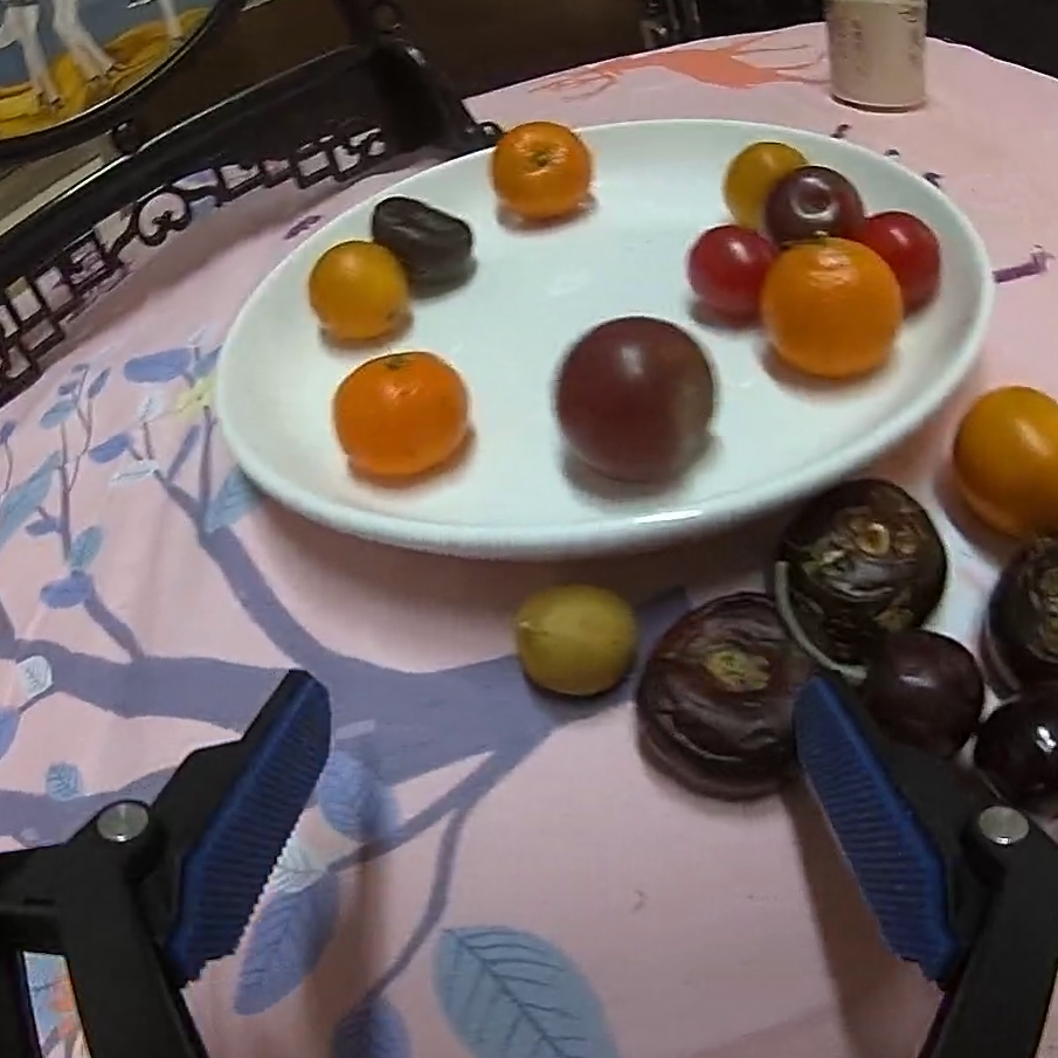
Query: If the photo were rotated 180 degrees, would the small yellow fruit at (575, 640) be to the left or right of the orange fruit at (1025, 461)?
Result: Right.
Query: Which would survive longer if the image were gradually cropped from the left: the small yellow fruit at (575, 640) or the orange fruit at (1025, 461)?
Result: The orange fruit.
